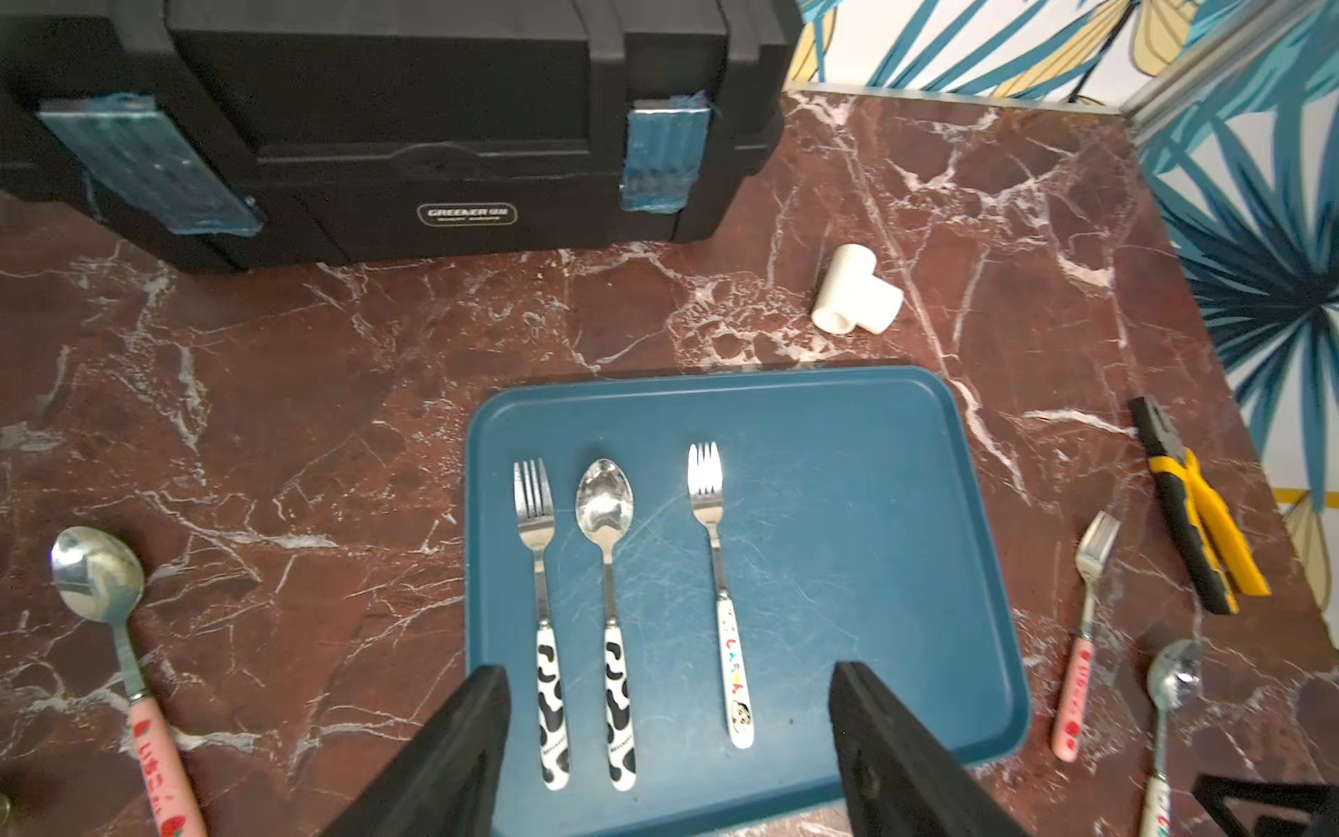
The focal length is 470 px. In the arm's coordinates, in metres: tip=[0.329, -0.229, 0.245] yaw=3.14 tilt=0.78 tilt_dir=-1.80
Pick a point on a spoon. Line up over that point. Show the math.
Spoon: at (602, 492)
Where the gripper would land: (595, 603)
Offset right in the picture: about 0.000 m
Offset up in the picture: about 0.064 m
Picture right, in the arm's axes = (cos(yaw), sin(yaw)) = (cos(3.14), sin(3.14)) = (-1.000, 0.002)
Picture up, in the arm's axes = (-sin(yaw), cos(yaw)) = (-0.002, -1.000)
Move = offset right * picture right + offset up * picture up = 0.000 * (-1.000, 0.002) + 0.064 * (-0.002, -1.000) = (0.000, -0.064) m
Target = tip + move = (0.329, -0.229) + (0.000, -0.064) = (0.329, -0.293) m
Length of the move = sqrt(0.000^2 + (-0.064)^2) = 0.064 m
Already lined up (within 0.02 m)? 0.064 >= 0.02, so no
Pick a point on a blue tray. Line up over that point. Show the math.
Blue tray: at (862, 565)
Where the gripper would land: (595, 603)
Offset right in the picture: about 0.193 m
Offset up in the picture: about 0.021 m
Picture right, in the arm's axes = (cos(yaw), sin(yaw)) = (cos(3.14), sin(3.14)) = (-1.000, 0.002)
Picture up, in the arm's axes = (-sin(yaw), cos(yaw)) = (-0.002, -1.000)
Move = offset right * picture right + offset up * picture up = 0.193 * (-1.000, 0.002) + 0.021 * (-0.002, -1.000) = (-0.193, -0.021) m
Target = tip + move = (0.329, -0.229) + (-0.193, -0.021) = (0.136, -0.250) m
Length of the move = sqrt((-0.193)^2 + (-0.021)^2) = 0.194 m
Already lined up (within 0.02 m)? 0.194 >= 0.02, so no
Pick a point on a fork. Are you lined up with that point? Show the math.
Fork: at (704, 457)
Where the gripper would land: (595, 603)
Offset right in the picture: about 0.074 m
Offset up in the picture: about 0.092 m
Picture right, in the arm's axes = (cos(yaw), sin(yaw)) = (cos(3.14), sin(3.14)) = (-1.000, 0.002)
Picture up, in the arm's axes = (-sin(yaw), cos(yaw)) = (-0.002, -1.000)
Move = offset right * picture right + offset up * picture up = 0.074 * (-1.000, 0.002) + 0.092 * (-0.002, -1.000) = (-0.074, -0.092) m
Target = tip + move = (0.329, -0.229) + (-0.074, -0.092) = (0.255, -0.321) m
Length of the move = sqrt((-0.074)^2 + (-0.092)^2) = 0.118 m
Lined up (within 0.02 m)? 0.118 >= 0.02, so no
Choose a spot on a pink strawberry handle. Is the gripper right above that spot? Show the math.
Pink strawberry handle: at (150, 748)
Where the gripper would land: (595, 603)
Offset right in the picture: about -0.230 m
Offset up in the picture: about -0.064 m
Picture right, in the arm's axes = (cos(yaw), sin(yaw)) = (cos(3.14), sin(3.14)) = (-1.000, 0.002)
Picture up, in the arm's axes = (-sin(yaw), cos(yaw)) = (-0.002, -1.000)
Move = offset right * picture right + offset up * picture up = -0.230 * (-1.000, 0.002) + (-0.064) * (-0.002, -1.000) = (0.230, 0.064) m
Target = tip + move = (0.329, -0.229) + (0.230, 0.064) = (0.559, -0.165) m
Length of the move = sqrt(0.230^2 + 0.064^2) = 0.239 m
Lined up (within 0.02 m)? 0.239 >= 0.02, so no
